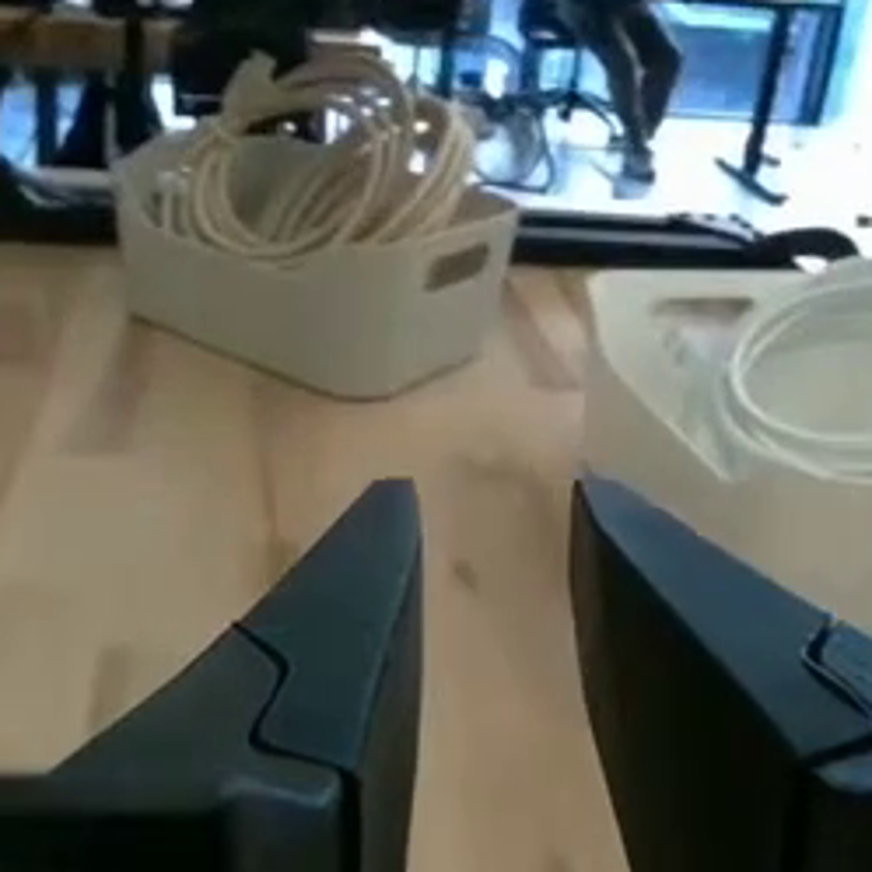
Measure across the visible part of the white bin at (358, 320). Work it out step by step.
Real size ≈ 20.4 cm
Opposite edges: (122, 240), (500, 310)
Size in the image = √((500 − 122)² + (310 − 240)²) = 384 px
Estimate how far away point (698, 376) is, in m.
0.477
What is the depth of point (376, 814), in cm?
6.7
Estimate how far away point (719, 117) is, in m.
4.631
